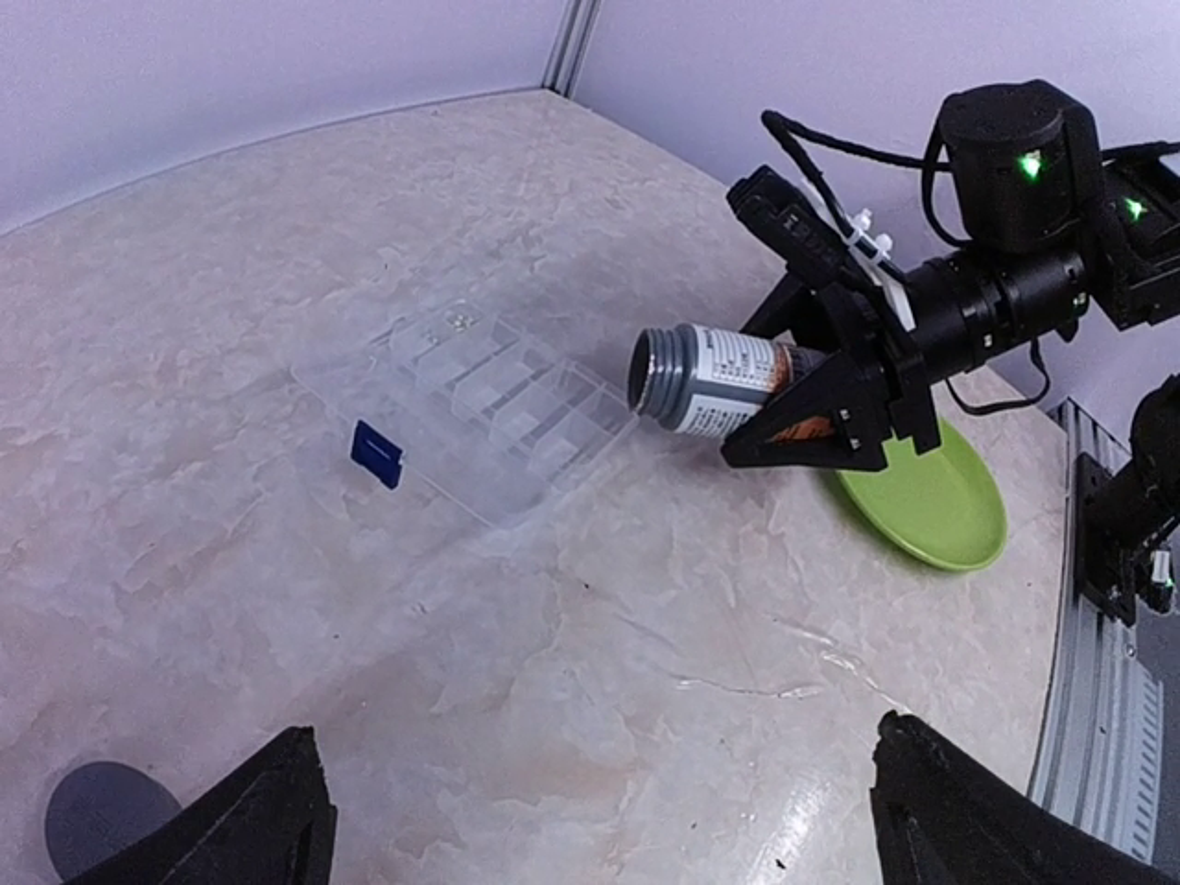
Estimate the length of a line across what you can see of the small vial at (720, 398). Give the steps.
True size ≈ 4.9 cm
Endpoints: (713, 436), (733, 332)
Apparent size = √((733 − 713)² + (436 − 332)²) = 106 px
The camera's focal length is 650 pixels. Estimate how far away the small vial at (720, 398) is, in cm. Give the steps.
Depth = focal length × true size / apparent size = 650 × 4.9 / 106 = 30.0 cm
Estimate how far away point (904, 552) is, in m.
0.353
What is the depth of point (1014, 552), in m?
0.386
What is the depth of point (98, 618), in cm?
19.9
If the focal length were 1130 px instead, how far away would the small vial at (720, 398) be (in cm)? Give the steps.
Depth = focal length × true size / apparent size = 1130 × 4.9 / 106 = 52.2 cm
